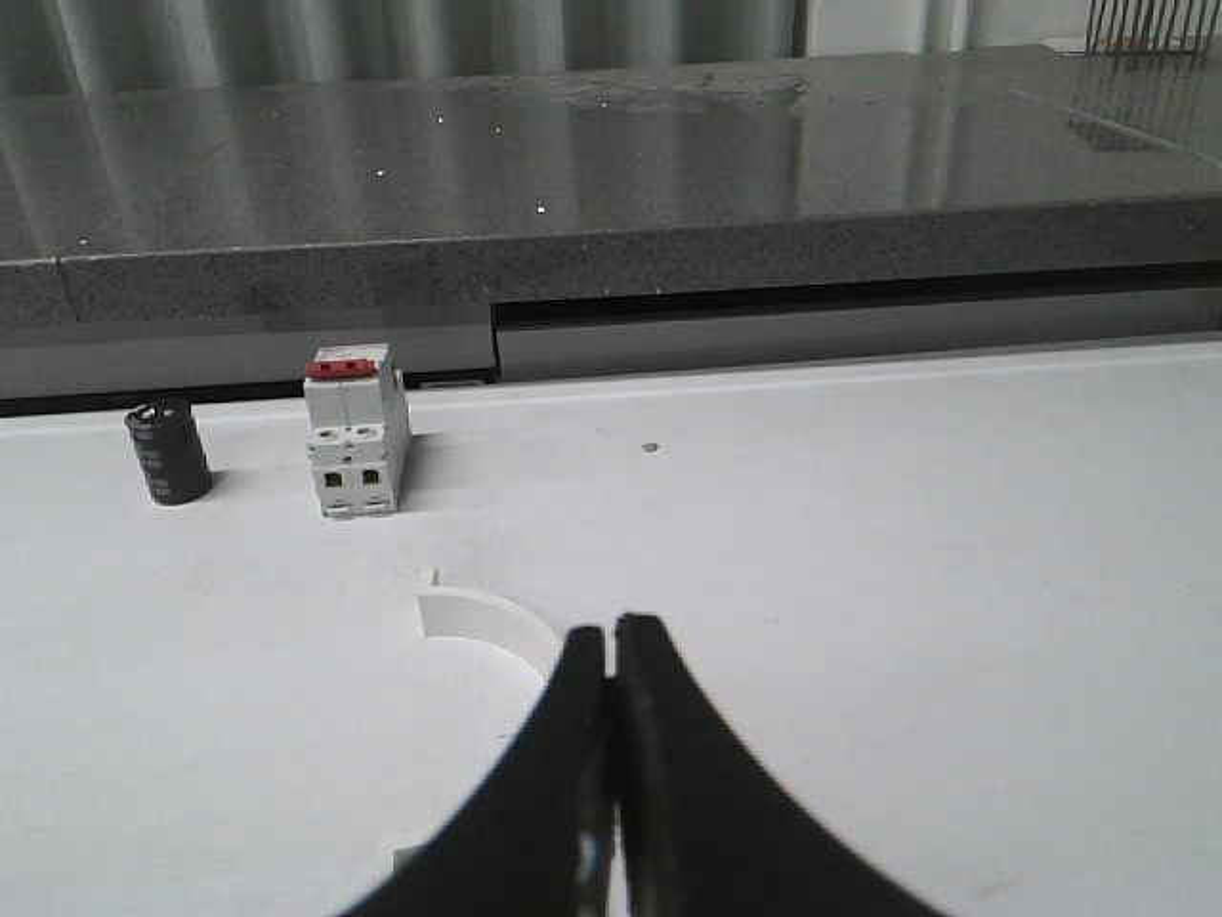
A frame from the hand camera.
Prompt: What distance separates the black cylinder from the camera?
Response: It's 46.0 centimetres away.

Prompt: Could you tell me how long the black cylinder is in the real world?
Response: About 5.1 centimetres.

